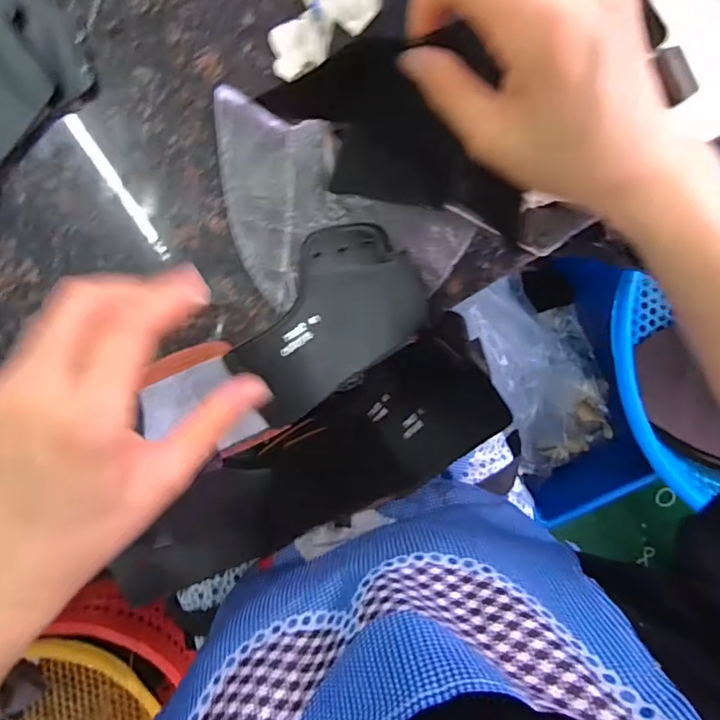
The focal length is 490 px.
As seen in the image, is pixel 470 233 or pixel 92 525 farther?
pixel 470 233

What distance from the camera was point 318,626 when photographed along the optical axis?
0.848 feet

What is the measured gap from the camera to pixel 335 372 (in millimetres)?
300

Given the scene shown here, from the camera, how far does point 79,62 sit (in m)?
0.302

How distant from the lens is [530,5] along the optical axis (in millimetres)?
176

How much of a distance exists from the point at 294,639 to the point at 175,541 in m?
0.169

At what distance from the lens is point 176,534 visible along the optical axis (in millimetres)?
385

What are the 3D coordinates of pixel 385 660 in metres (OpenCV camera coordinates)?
(0.011, 0.133, 0.217)

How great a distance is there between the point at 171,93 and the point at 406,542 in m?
0.346

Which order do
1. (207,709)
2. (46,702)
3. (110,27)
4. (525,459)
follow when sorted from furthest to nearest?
(46,702) > (525,459) > (110,27) > (207,709)

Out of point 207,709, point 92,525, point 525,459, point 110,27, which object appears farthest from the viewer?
point 525,459

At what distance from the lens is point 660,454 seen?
56.5 centimetres

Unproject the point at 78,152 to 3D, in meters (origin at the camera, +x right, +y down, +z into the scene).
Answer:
(-0.177, -0.130, 0.307)

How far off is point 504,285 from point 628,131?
1.845 feet

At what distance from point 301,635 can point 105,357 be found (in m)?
0.174

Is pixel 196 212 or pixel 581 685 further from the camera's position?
pixel 196 212

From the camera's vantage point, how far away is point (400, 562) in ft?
0.877

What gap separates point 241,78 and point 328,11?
68 mm

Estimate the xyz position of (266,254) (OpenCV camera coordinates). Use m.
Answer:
(-0.062, -0.070, 0.325)

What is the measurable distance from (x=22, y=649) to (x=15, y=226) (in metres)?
0.241

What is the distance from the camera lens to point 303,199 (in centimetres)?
32.3

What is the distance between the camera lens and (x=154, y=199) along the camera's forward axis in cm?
31.6

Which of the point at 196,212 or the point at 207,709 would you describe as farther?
the point at 196,212
